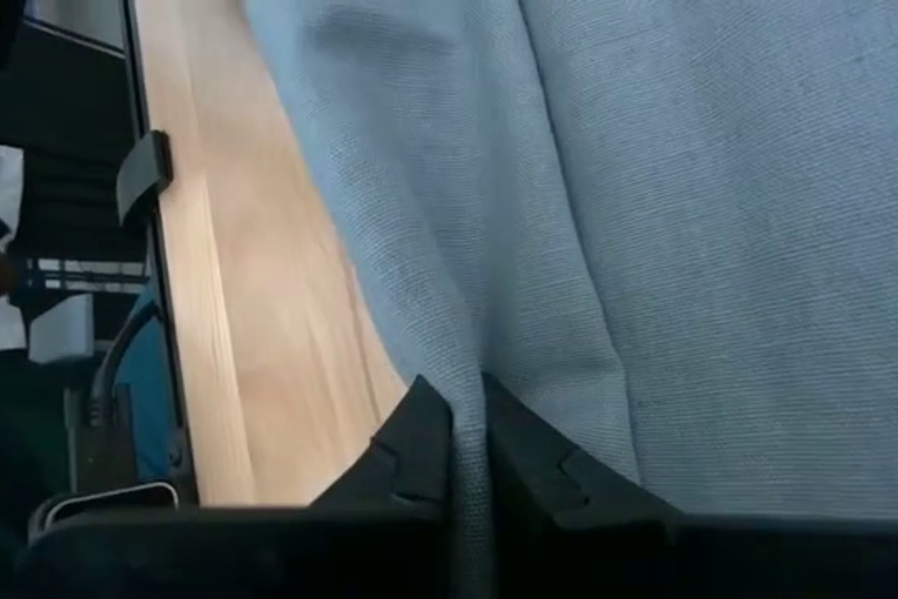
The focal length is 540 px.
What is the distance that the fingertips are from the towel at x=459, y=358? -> Approximately 0.6in
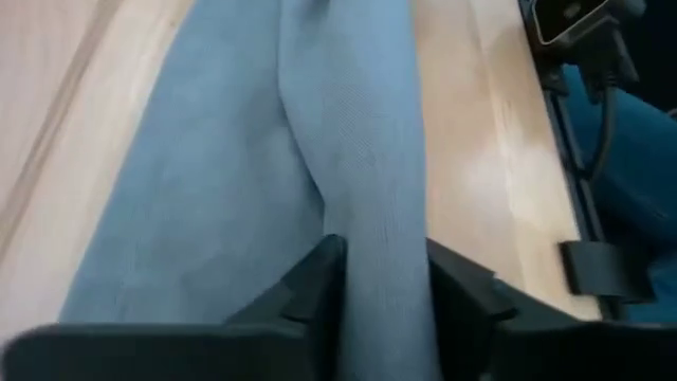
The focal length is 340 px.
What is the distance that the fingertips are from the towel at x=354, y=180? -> Approximately 1.0in
